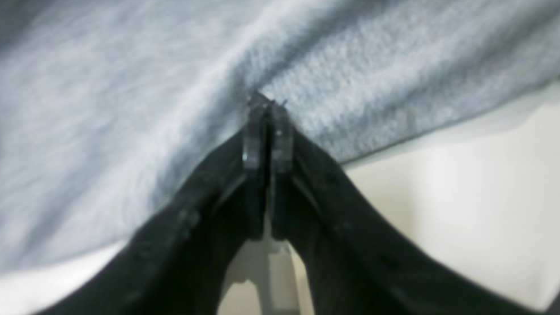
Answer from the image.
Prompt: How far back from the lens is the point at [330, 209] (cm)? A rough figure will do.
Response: 7

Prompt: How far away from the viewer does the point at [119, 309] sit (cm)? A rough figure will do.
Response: 5

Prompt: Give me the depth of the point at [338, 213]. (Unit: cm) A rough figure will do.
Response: 7

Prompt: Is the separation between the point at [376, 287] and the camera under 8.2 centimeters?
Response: yes

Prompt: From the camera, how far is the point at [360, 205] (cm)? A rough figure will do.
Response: 7

